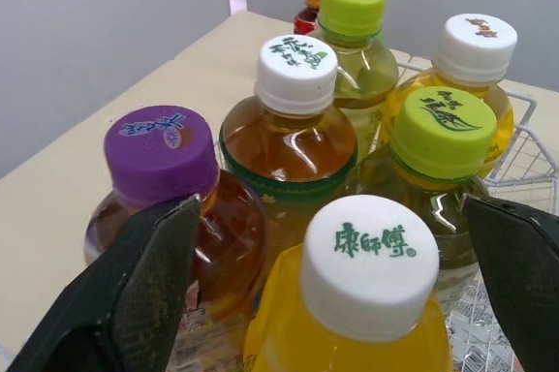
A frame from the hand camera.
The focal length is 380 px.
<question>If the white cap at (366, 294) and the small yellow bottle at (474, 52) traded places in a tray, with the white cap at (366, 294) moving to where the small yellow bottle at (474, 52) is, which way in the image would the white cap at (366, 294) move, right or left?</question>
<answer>right</answer>
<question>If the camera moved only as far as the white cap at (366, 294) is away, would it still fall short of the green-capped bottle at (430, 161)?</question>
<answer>yes</answer>
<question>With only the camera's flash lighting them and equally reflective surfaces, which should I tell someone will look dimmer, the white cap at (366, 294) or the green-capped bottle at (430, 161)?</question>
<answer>the green-capped bottle</answer>
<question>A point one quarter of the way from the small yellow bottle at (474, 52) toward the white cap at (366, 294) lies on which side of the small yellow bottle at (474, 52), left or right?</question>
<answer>left</answer>
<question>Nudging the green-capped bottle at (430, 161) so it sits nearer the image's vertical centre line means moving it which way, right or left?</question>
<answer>left</answer>
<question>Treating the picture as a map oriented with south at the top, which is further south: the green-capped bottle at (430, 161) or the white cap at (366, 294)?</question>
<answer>the green-capped bottle</answer>
